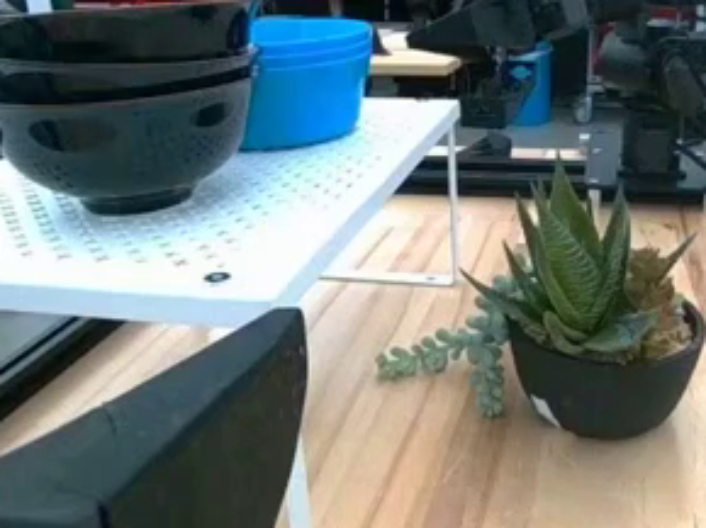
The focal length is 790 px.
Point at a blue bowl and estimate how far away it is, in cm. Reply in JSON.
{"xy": [307, 96], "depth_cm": 44.4}
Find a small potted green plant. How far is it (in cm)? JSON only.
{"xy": [600, 327], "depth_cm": 37.9}
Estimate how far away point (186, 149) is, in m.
0.319
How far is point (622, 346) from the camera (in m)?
0.367
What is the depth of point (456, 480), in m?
0.388
